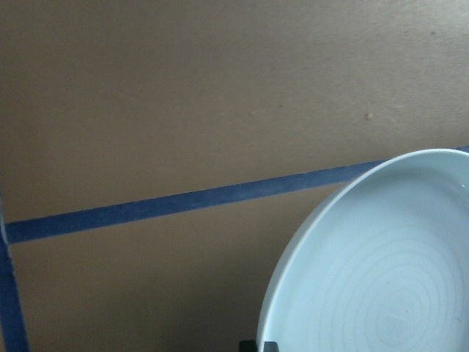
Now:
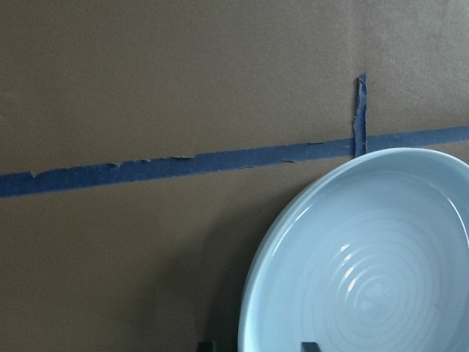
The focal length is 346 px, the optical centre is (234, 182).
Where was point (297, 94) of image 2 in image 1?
out of view
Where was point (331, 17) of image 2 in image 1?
out of view
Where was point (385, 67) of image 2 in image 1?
out of view
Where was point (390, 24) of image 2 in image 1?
out of view
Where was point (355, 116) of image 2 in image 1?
out of view
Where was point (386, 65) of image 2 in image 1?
out of view
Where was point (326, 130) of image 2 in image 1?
out of view
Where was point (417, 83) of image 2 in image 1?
out of view
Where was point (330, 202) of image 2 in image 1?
out of view
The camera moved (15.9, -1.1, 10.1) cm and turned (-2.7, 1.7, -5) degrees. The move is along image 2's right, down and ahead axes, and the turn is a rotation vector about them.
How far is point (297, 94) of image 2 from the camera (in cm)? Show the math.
In image 1: out of view, so can't triangulate
Depth: about 18.3 cm
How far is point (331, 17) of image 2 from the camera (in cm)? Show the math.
In image 1: out of view, so can't triangulate
Depth: about 18.5 cm
